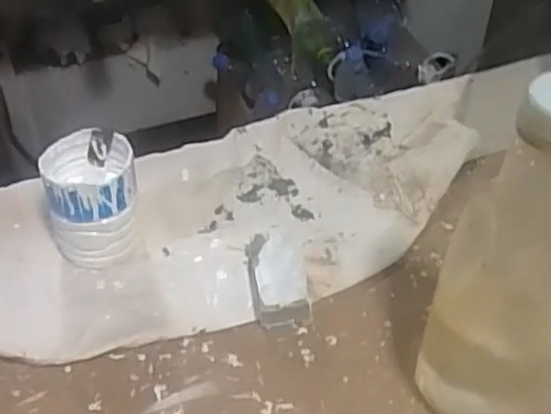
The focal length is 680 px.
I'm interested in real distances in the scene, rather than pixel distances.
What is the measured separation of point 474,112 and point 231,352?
0.359 m

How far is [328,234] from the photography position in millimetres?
536

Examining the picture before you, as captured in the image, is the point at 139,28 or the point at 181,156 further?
the point at 139,28

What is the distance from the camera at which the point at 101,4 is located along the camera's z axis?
3.696 feet

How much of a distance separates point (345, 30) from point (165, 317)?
108.2 centimetres

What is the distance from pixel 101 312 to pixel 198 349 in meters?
0.074

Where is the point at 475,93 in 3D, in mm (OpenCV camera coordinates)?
(196, -111, 672)

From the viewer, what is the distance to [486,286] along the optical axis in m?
0.345

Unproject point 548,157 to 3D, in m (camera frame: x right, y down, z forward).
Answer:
(0.116, -0.021, 0.292)

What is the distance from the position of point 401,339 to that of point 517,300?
0.430ft

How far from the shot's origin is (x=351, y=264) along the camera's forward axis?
0.518m

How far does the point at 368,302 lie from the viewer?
1.625 feet

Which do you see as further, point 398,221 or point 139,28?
point 139,28

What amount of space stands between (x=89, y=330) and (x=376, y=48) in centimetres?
103.4

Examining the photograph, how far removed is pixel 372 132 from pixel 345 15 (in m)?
0.881

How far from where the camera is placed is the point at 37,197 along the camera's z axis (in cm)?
56.2

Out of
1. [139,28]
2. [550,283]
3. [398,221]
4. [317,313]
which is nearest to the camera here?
[550,283]

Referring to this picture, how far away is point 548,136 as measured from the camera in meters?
0.285

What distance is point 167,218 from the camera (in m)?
0.555

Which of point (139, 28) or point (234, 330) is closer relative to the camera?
point (234, 330)

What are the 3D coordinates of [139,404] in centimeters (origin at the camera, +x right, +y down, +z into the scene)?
(-8.7, 12.6, 43.4)

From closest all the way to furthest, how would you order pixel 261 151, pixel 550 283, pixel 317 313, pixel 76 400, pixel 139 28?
pixel 550 283
pixel 76 400
pixel 317 313
pixel 261 151
pixel 139 28

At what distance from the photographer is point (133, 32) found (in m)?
1.400
